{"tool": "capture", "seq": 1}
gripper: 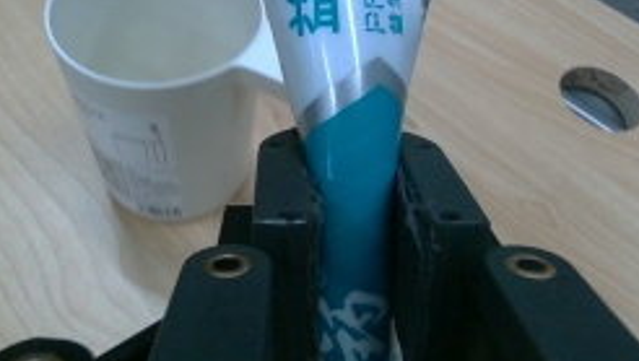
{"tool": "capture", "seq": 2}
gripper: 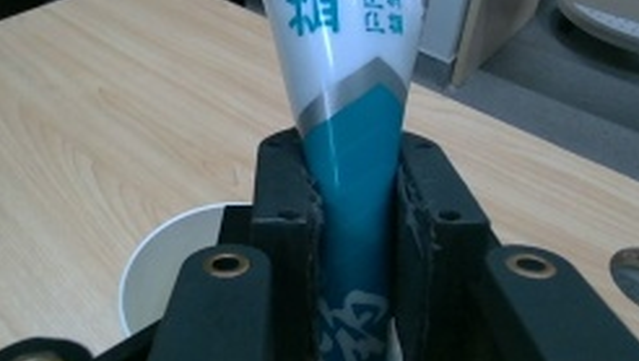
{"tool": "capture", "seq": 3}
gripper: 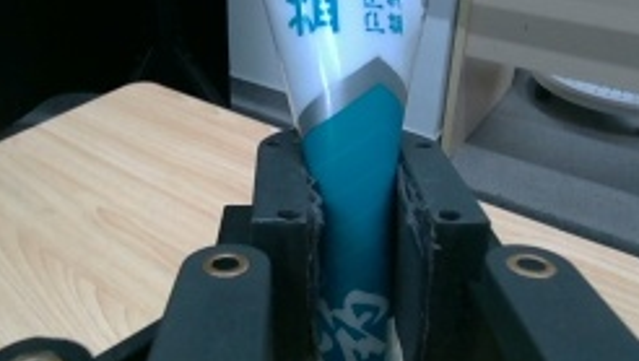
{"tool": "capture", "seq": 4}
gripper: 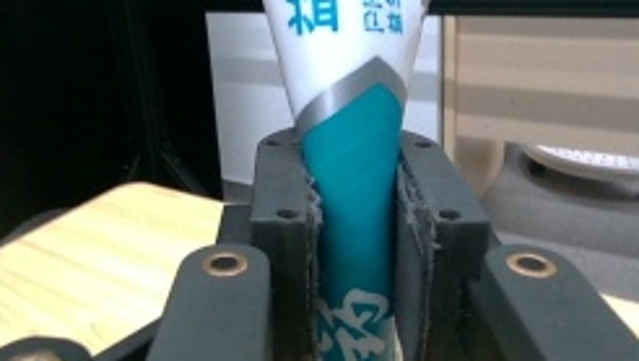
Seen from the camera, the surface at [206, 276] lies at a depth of 6.9 cm.
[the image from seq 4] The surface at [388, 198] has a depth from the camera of 9.3 cm.
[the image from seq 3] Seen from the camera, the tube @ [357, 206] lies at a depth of 9.1 cm.
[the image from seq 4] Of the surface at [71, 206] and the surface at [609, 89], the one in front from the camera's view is the surface at [609, 89].
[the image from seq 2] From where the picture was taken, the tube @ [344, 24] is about 8.7 cm away.
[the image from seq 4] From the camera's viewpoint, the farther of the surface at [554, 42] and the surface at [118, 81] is the surface at [118, 81].
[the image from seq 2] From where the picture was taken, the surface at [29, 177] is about 36.1 cm away.
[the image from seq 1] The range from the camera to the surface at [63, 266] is 23.4 cm.
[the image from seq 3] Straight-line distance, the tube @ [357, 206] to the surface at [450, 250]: 1.9 cm.
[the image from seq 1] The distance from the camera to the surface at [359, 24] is 8.7 cm.
